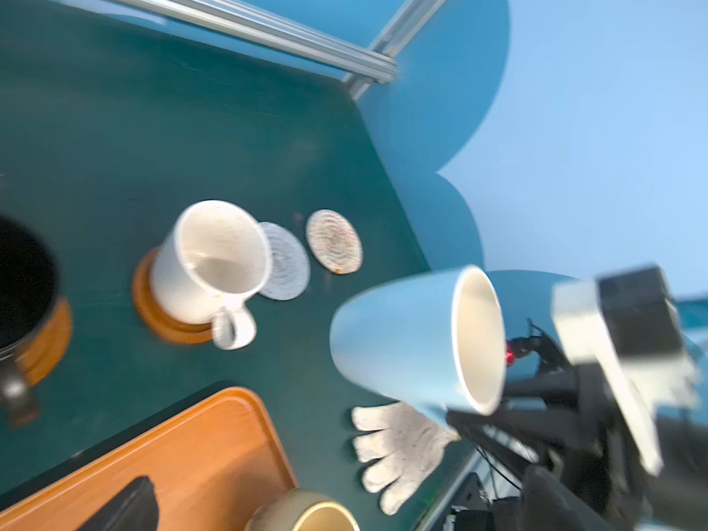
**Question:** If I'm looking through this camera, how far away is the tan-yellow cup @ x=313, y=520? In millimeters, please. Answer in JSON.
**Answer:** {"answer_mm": 329}

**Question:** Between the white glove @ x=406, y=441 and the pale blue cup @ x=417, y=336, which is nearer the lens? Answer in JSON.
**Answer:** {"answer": "pale blue cup"}

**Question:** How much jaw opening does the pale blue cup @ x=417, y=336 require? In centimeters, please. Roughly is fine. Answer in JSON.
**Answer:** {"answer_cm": 12}

